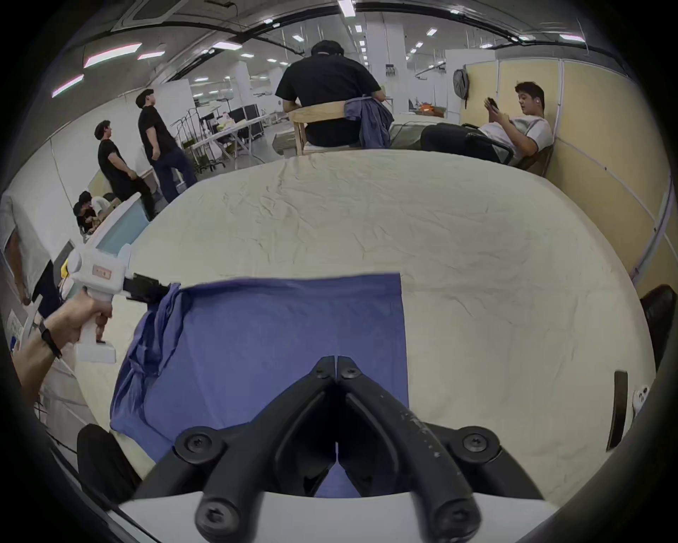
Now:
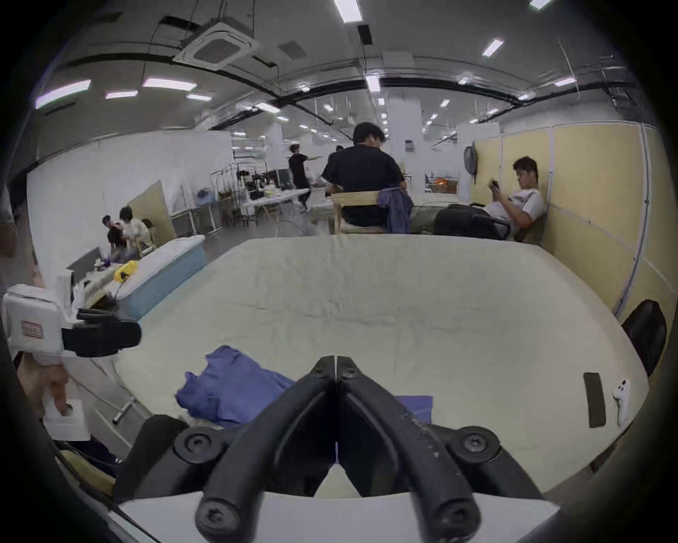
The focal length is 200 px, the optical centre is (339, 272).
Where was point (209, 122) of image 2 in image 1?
[165, 75]
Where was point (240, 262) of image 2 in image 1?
[178, 211]
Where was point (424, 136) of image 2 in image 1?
[408, 64]
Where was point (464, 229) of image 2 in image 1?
[456, 149]
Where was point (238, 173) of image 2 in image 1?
[202, 118]
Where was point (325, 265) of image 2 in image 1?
[266, 194]
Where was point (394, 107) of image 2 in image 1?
[373, 33]
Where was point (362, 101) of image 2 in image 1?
[336, 28]
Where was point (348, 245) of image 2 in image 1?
[305, 166]
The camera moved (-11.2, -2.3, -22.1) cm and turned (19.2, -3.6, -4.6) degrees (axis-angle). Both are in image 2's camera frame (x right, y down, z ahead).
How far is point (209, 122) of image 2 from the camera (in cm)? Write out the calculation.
In image 1: (165, 75)
Lens distortion: too large to triangulate
Depth ~ 535.9 cm
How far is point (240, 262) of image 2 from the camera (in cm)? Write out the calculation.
In image 1: (178, 211)
Lens distortion: too large to triangulate
Depth ~ 97.2 cm
